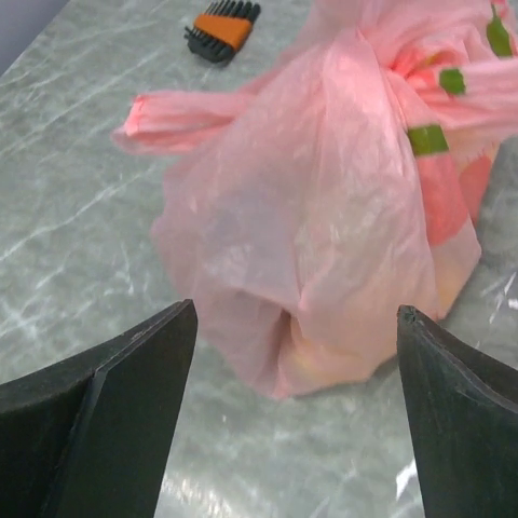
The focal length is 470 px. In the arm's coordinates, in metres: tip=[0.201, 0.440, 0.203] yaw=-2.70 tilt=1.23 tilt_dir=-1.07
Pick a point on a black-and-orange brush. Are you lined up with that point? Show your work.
Black-and-orange brush: at (217, 35)
Going straight down, the gripper lands at: (338, 367)
Offset right in the picture ≈ -0.109 m
Offset up in the picture ≈ 0.304 m
Picture right, in the arm's axes = (cos(yaw), sin(yaw)) = (cos(-2.70), sin(-2.70)) = (-0.904, -0.427)
Picture up, in the arm's axes = (-sin(yaw), cos(yaw)) = (0.427, -0.904)
Move = offset right × picture right + offset up × picture up = -0.109 × (-0.904, -0.427) + 0.304 × (0.427, -0.904) = (0.228, -0.228) m
Target = tip + move = (0.201, 0.440) + (0.228, -0.228) = (0.429, 0.212) m
Length of the move = √(0.228² + (-0.228)²) = 0.322 m
Lined up (within 0.02 m)? 0.322 ≥ 0.02, so no
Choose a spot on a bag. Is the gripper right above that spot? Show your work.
Bag: at (326, 182)
Going straight down, the gripper lands at: (338, 367)
Offset right in the picture ≈ 0.006 m (measured parallel to the ground, though from here the point appears left of the landing spot)
Offset up in the picture ≈ 0.071 m
Picture right, in the arm's axes = (cos(yaw), sin(yaw)) = (cos(-2.70), sin(-2.70)) = (-0.904, -0.427)
Picture up, in the arm's axes = (-sin(yaw), cos(yaw)) = (0.427, -0.904)
Move = offset right × picture right + offset up × picture up = 0.006 × (-0.904, -0.427) + 0.071 × (0.427, -0.904) = (0.025, -0.067) m
Target = tip + move = (0.201, 0.440) + (0.025, -0.067) = (0.226, 0.373) m
Length of the move = √(0.025² + (-0.067)²) = 0.072 m
Lined up (within 0.02 m)? 0.072 ≥ 0.02, so no
